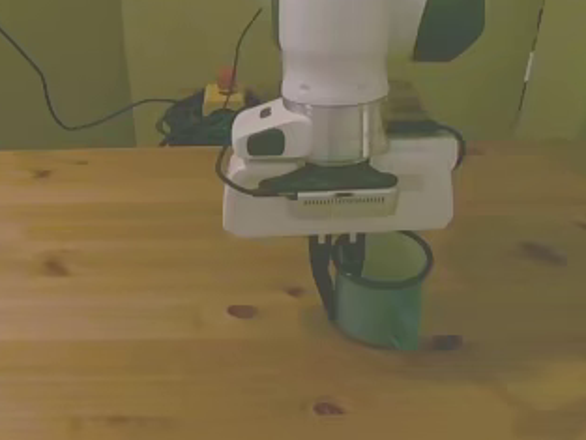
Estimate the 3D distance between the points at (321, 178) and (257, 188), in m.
0.055
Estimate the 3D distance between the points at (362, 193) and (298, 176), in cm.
5.6
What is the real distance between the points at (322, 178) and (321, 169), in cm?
2.0
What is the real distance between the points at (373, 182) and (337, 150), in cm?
5.9
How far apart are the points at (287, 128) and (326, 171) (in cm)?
5.1
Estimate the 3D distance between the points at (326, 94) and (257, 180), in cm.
10.3
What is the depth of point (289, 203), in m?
0.630
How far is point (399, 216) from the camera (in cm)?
62.7
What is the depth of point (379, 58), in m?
0.564
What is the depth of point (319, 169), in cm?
60.4
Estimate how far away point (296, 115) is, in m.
0.584
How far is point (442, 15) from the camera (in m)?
0.602
